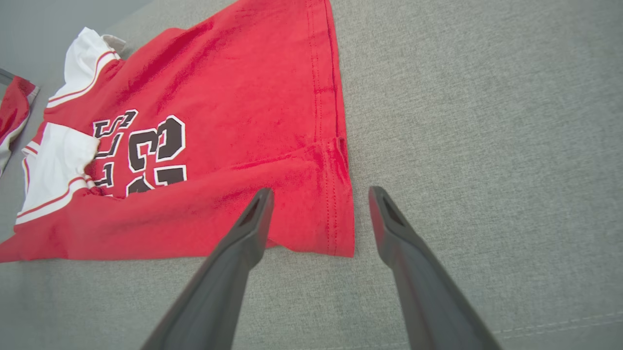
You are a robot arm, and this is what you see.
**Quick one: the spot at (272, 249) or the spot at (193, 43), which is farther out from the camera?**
The spot at (193, 43).

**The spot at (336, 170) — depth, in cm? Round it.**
17 cm.

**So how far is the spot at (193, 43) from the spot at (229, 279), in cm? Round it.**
26 cm.

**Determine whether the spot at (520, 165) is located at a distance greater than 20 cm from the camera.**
Nope.

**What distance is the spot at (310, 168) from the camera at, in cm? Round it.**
17 cm.

